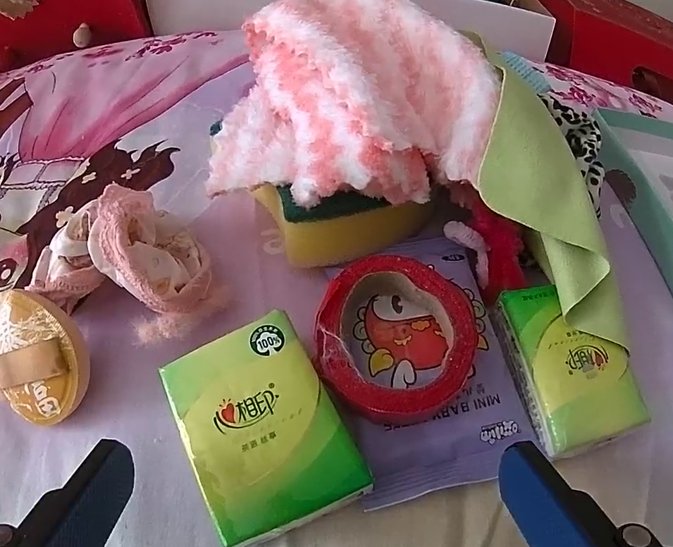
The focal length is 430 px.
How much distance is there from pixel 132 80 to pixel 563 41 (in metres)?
0.45

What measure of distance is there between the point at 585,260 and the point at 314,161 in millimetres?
98

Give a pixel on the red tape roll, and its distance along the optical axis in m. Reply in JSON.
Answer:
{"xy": [397, 344], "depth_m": 0.149}

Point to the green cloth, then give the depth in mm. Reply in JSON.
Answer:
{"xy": [548, 189], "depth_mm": 133}

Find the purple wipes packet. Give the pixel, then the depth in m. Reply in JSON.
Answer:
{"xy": [446, 435], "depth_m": 0.128}

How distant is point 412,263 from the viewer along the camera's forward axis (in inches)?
5.82

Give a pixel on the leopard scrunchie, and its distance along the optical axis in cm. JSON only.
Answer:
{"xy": [576, 139], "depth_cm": 16.3}

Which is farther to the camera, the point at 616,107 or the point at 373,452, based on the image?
the point at 616,107

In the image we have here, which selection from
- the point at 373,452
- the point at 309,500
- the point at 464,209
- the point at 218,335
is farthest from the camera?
the point at 464,209

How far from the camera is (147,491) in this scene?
0.12 metres

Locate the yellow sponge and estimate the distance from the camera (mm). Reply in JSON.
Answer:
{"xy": [351, 231], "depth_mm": 160}

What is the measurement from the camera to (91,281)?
14.5 centimetres

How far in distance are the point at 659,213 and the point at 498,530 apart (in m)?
0.18

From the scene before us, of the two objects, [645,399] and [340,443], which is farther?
[645,399]

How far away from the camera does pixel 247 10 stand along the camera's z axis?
1.171 ft

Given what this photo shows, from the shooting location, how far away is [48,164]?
22.9 centimetres

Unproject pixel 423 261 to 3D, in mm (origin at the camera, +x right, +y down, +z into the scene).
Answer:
(34, -5, 169)

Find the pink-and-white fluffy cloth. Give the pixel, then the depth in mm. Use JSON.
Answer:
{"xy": [351, 97], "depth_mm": 138}

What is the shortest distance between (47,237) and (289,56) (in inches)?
5.96

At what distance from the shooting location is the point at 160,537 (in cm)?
11.2

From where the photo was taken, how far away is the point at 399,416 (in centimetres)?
12.4

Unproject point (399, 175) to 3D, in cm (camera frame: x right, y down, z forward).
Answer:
(2.1, -3.2, 13.9)

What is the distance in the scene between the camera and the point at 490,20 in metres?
0.34
